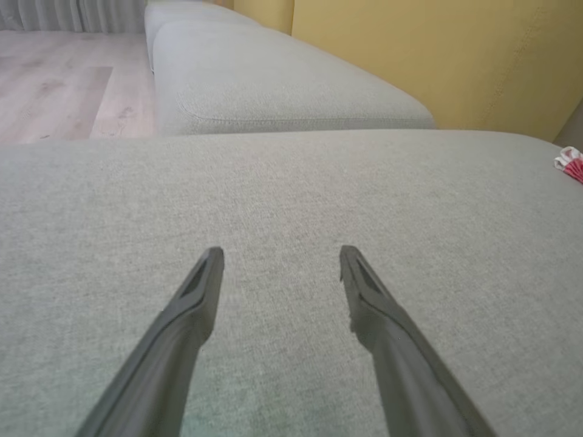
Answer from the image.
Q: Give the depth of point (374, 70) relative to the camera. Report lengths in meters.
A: 0.887
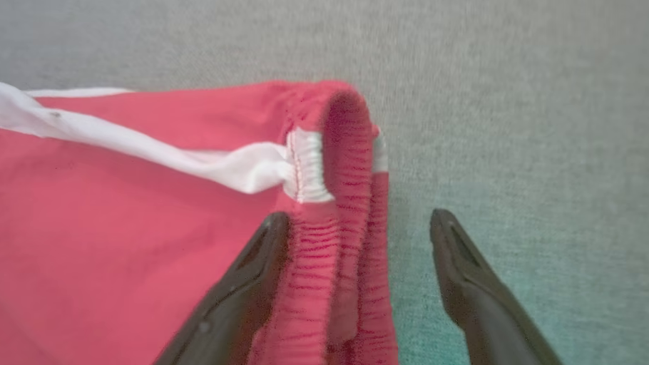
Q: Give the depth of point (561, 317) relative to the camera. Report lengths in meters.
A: 0.115
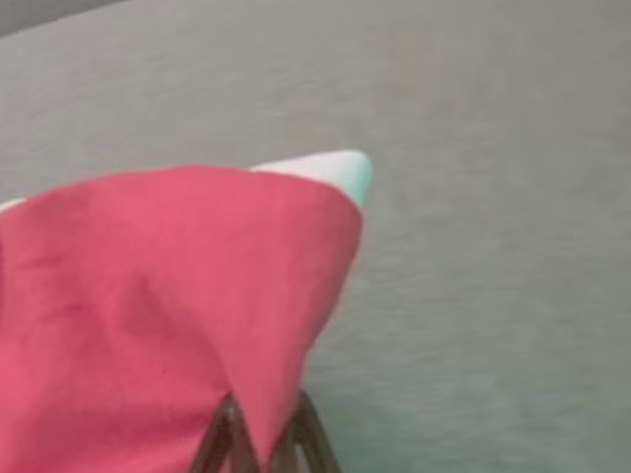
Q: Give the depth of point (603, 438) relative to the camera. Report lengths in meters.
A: 0.159
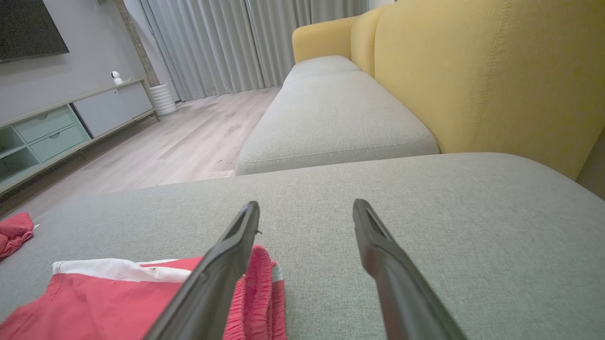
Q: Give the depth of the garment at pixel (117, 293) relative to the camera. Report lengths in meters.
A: 0.238
